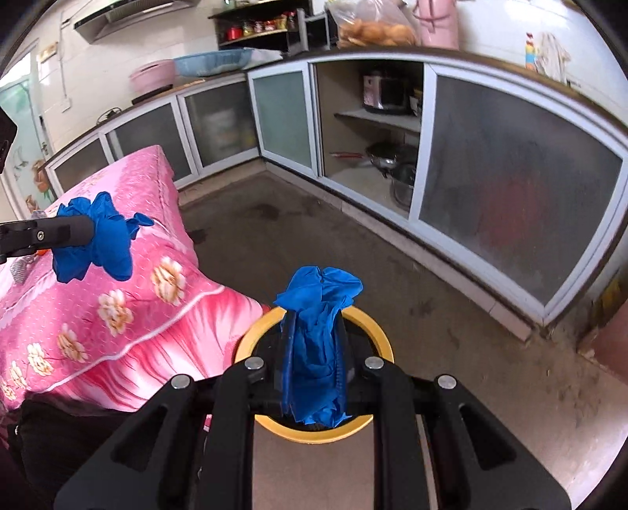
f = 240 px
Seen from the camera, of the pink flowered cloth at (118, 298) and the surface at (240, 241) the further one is the surface at (240, 241).
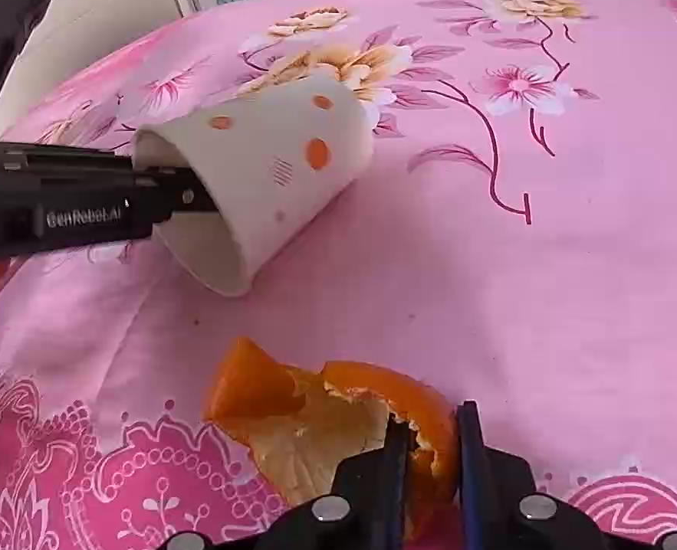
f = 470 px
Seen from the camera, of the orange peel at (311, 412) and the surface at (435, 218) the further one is the surface at (435, 218).
